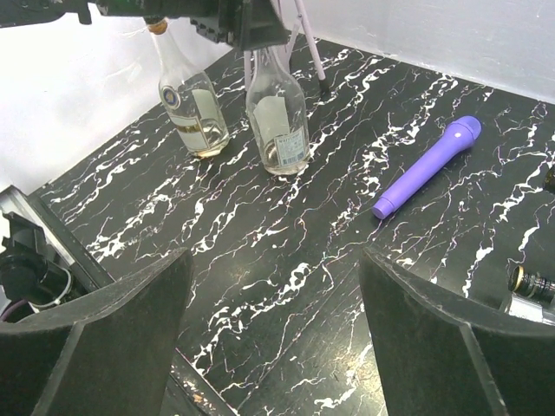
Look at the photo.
Prompt: What depth would a depth sensor at the camera report for the spot at pixel x=67, y=105? In centimeters, please.
Response: 69.3 cm

Prompt: how much further back is the spot at pixel x=185, y=231 compared to the spot at pixel x=68, y=388
In centimeters, please.
Response: 49.9 cm

Prompt: Tell me: the spot at pixel x=137, y=218 or the spot at pixel x=237, y=344, which is nearer the camera?
Response: the spot at pixel x=237, y=344

Prompt: The spot at pixel x=68, y=388 is how far from the spot at pixel x=137, y=218? In centimeters, please.
Response: 57.2 cm

Prompt: Judge whether the spot at pixel x=215, y=205 lies more than 100 cm away from the camera. (yes/no)
Response: no

Prompt: How far does the camera sit from the spot at pixel x=73, y=267? In centimeters, please.
Response: 56.2 cm

